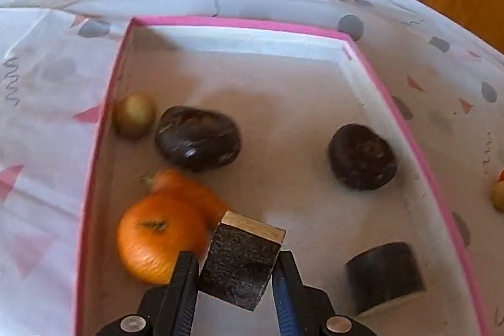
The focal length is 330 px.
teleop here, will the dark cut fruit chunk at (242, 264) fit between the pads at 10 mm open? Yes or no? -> no
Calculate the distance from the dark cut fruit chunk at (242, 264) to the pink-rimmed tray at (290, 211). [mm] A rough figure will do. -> ~83 mm
